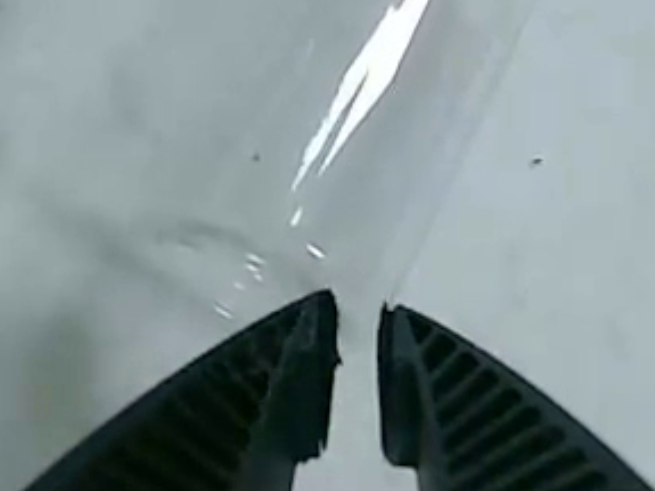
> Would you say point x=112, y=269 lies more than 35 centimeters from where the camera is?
no
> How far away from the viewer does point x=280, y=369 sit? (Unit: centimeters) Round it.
12 centimeters
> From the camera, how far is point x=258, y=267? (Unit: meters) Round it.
0.19 meters
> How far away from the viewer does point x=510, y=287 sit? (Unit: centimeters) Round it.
21 centimeters
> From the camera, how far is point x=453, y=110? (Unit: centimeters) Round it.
21 centimeters
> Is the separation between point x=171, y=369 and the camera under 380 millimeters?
yes
